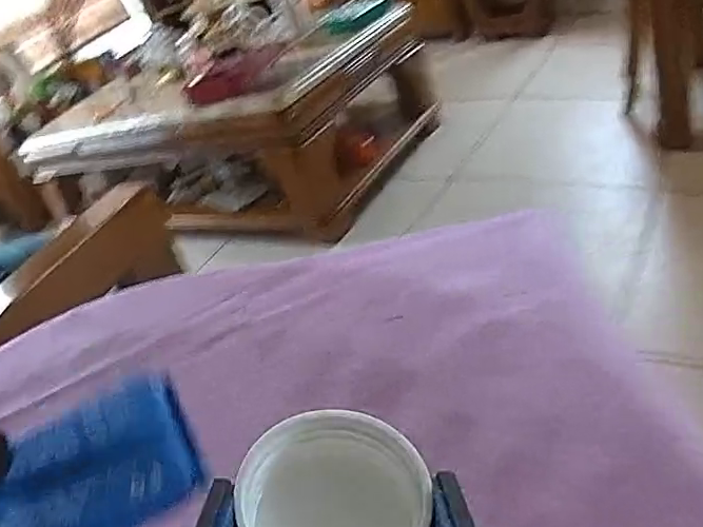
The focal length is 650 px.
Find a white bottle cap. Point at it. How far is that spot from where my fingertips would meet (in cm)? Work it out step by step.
Where the fingertips would meet: at (339, 520), depth ≈ 12.9 cm
White bottle cap: at (334, 525), depth ≈ 10.8 cm
Forward = object depth - fingertip depth = 10.8 - 12.9 = -2.1 cm
Right of the fingertips ≈ -0.1 cm
Down from the fingertips ≈ -0.5 cm
Straight-line distance = sqrt(forward^2 + right^2 + down^2) = sqrt((-2.1)^2 + (-0.1)^2 + (-0.5)^2) = 2.2 cm
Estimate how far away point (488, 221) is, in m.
0.350
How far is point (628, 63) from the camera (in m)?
1.825
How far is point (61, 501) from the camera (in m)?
0.185
